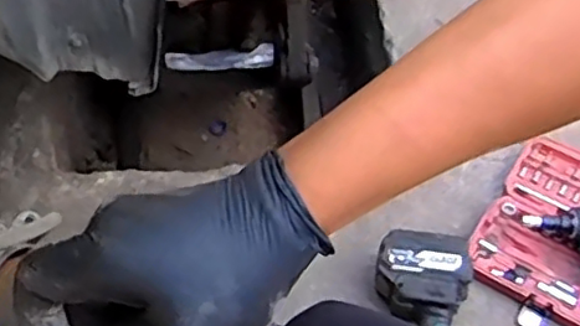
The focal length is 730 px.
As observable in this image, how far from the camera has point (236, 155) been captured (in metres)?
1.914

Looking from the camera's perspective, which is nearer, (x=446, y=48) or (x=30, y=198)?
(x=446, y=48)

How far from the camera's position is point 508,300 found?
112.2cm

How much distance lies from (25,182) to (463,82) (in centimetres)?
102.5

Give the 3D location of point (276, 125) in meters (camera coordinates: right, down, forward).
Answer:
(-0.038, -0.098, 1.952)

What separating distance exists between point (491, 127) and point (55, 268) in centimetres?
21.9

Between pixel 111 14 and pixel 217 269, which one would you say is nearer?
pixel 217 269

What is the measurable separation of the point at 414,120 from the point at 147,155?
156.3cm

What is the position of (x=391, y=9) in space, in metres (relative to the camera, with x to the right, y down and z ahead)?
(0.216, -0.329, 1.606)

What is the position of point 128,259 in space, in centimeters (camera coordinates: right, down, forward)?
(-7.6, 4.5, 33.6)

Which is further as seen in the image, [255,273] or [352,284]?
[352,284]

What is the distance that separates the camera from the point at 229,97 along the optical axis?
1.949 m

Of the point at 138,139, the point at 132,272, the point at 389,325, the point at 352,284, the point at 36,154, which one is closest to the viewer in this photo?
the point at 132,272

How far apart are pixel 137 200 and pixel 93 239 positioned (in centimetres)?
2.8

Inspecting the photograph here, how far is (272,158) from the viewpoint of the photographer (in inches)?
14.60

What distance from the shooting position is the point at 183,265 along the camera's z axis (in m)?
0.338

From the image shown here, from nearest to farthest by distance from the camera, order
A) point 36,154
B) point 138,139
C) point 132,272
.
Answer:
point 132,272 → point 36,154 → point 138,139

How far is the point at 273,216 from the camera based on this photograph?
1.141 feet

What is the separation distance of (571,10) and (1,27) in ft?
1.789

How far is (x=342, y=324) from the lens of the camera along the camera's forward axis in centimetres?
80.6

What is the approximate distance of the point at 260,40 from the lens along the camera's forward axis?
2.119m

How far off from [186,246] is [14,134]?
1.026 m

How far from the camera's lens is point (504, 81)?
13.55 inches
